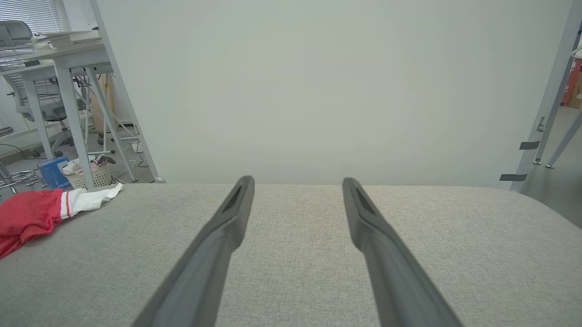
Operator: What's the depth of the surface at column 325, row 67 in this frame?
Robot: 57.5 centimetres
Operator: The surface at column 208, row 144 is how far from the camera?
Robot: 76.7 centimetres
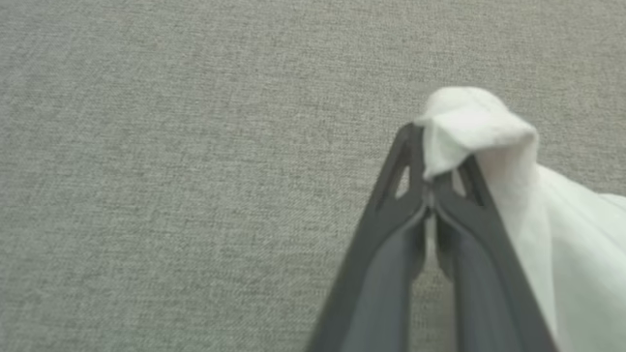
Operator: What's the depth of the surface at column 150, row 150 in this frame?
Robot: 18.9 centimetres
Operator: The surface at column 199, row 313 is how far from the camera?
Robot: 15.8 centimetres
